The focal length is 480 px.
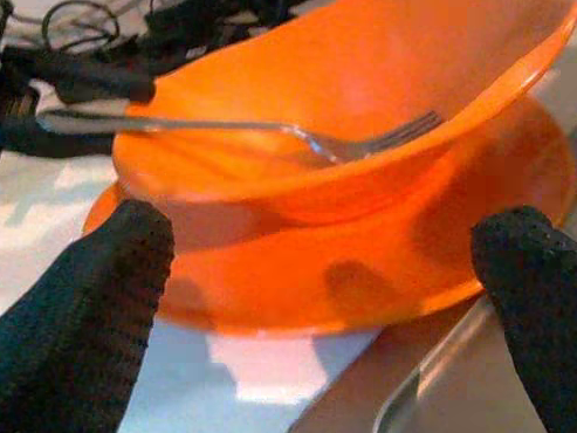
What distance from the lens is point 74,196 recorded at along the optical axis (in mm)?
361

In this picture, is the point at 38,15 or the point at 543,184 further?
the point at 38,15

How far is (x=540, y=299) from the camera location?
0.077 metres

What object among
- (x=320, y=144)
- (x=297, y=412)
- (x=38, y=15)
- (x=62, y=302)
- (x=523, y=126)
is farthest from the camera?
(x=38, y=15)

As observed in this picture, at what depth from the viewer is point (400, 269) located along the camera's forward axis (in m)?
0.172

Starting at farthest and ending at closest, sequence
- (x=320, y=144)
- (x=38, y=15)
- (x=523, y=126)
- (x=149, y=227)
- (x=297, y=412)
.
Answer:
(x=38, y=15) → (x=320, y=144) → (x=523, y=126) → (x=297, y=412) → (x=149, y=227)

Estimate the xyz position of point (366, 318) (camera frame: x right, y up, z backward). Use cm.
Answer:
(2.5, -3.2, -14.7)

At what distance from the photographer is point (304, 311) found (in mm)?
166

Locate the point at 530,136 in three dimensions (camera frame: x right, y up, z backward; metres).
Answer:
(0.105, 0.035, -0.198)

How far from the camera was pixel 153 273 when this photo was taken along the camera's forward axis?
9.3 cm

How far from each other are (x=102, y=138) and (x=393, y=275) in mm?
153

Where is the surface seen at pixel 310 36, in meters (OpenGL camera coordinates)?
(0.013, 0.106, -0.271)

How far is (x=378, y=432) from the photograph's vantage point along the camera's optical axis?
13.5 cm

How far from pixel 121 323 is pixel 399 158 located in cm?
8.6

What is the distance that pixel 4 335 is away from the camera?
2.49 inches

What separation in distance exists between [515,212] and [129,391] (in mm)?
80

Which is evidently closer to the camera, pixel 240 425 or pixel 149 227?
pixel 149 227

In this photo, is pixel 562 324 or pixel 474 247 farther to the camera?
pixel 474 247

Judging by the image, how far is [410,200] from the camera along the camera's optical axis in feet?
0.666

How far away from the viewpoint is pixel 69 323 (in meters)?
0.064

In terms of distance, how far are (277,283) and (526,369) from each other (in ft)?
0.384

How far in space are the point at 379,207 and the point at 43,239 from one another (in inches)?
9.37

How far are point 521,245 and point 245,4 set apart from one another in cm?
52.4
